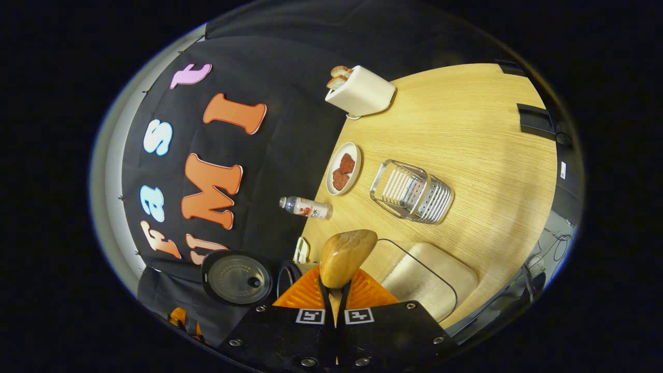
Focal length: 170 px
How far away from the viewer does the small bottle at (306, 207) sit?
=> roughly 55.0 cm
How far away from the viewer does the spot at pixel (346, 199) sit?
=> roughly 55.3 cm
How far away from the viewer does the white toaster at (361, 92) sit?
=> roughly 37.1 cm
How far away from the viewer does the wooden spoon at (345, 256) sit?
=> roughly 9.4 cm
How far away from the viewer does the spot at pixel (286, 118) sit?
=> roughly 67.8 cm
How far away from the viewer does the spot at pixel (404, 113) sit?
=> roughly 36.8 cm
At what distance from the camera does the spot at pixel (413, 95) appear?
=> roughly 34.0 cm
